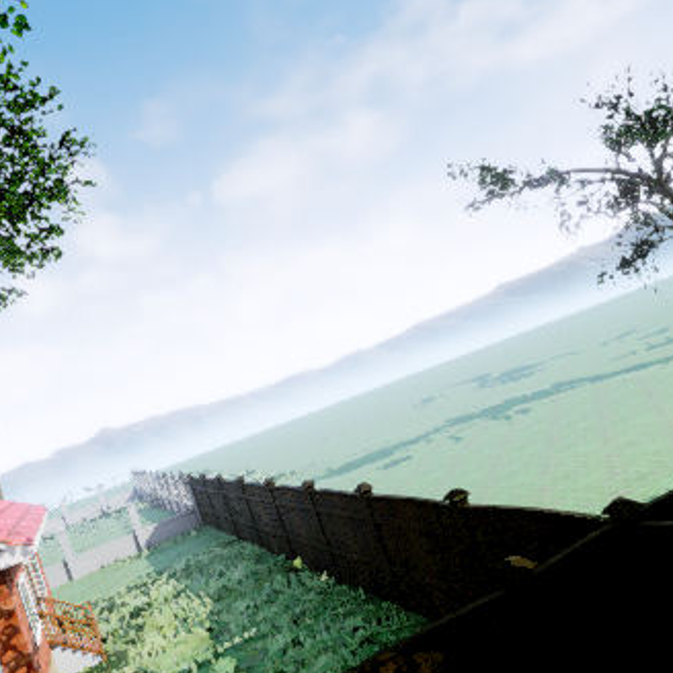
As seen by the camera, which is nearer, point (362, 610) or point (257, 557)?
point (362, 610)

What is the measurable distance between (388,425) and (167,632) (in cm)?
3274

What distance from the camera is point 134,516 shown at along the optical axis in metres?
29.7

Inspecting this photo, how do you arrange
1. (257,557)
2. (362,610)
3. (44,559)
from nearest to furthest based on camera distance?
1. (362,610)
2. (257,557)
3. (44,559)

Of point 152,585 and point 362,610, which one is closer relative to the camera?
point 362,610

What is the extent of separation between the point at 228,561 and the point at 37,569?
19.2 ft

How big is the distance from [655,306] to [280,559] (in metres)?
62.3

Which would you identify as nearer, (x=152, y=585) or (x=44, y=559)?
(x=152, y=585)

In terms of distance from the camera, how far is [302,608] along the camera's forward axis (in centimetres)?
1482

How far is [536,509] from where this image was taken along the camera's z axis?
8.30 m

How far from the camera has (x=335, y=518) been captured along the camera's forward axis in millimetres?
14782

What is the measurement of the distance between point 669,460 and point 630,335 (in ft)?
123

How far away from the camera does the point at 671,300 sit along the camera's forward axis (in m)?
70.7

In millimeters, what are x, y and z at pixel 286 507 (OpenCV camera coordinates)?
(-1440, 4790, 17985)

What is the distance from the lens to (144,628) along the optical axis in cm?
1660

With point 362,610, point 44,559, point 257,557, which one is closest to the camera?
point 362,610

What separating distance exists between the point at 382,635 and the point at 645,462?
897cm

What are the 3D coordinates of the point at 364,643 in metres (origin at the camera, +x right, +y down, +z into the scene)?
(0.48, 5.66, 11.91)

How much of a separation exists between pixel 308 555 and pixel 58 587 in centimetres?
1617

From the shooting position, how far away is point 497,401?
130 ft

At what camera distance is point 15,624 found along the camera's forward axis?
11851mm

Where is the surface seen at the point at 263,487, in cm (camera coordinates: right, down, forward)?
(-223, 457, 1944)

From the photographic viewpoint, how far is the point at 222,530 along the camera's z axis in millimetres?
27279
